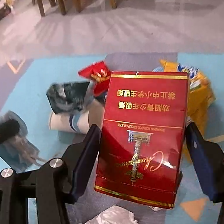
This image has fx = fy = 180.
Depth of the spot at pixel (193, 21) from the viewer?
roughly 959 mm
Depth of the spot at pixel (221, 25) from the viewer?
roughly 880 mm
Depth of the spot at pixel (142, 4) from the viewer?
roughly 1253 mm
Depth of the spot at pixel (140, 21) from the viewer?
roughly 1093 mm
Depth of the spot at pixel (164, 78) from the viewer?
roughly 106 mm
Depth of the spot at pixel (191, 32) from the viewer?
roughly 896 mm
